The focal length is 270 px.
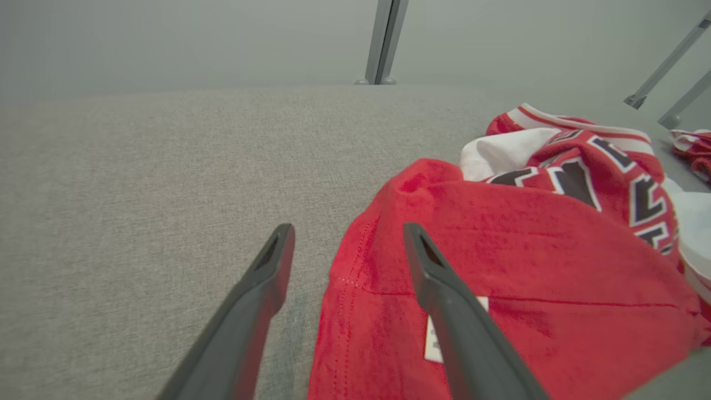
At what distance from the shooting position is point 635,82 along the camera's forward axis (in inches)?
35.66

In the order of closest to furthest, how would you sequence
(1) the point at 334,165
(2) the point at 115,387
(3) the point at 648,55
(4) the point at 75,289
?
(2) the point at 115,387, (4) the point at 75,289, (1) the point at 334,165, (3) the point at 648,55

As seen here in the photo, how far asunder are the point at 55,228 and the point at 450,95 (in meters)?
0.401

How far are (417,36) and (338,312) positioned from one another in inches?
25.72

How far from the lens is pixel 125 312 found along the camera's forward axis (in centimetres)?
13.3

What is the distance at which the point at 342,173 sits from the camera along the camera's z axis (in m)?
0.219

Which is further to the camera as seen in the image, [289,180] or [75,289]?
[289,180]

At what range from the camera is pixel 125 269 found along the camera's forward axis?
147 millimetres

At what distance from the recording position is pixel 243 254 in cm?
16.2

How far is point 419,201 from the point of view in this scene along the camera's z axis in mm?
172

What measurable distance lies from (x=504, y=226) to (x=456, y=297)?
8.8 centimetres

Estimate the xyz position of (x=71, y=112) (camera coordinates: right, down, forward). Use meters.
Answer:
(-0.264, -0.090, 0.236)

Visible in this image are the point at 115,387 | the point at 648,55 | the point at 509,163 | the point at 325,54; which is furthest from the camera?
the point at 648,55

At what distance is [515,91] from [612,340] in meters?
0.402

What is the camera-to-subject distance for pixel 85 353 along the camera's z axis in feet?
0.392

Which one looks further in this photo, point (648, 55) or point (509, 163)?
point (648, 55)

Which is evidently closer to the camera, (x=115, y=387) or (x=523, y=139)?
(x=115, y=387)

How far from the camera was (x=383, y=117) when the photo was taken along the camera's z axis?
0.287 metres

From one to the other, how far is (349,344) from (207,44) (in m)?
0.580

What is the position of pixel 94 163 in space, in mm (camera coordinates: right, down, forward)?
(-198, -35, 196)

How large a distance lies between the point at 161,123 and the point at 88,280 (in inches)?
6.10

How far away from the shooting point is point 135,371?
11.9 cm

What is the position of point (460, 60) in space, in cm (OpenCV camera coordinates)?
(25.8, -37.5, 67.3)
